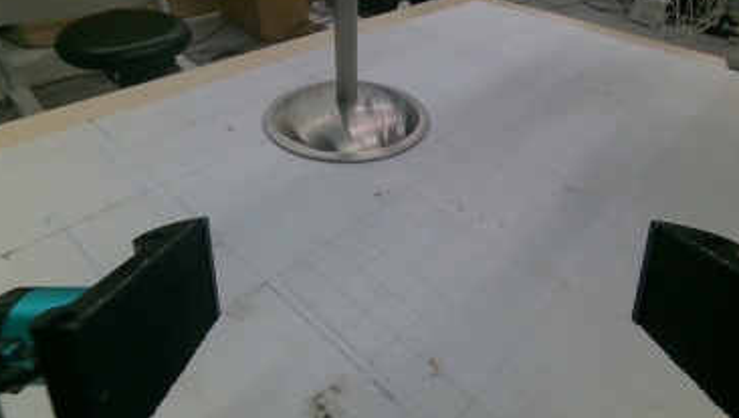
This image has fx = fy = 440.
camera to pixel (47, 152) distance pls About 13.9 inches.
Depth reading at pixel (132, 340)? 2.6 inches.
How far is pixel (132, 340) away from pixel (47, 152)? Best guess: 14.5 inches.
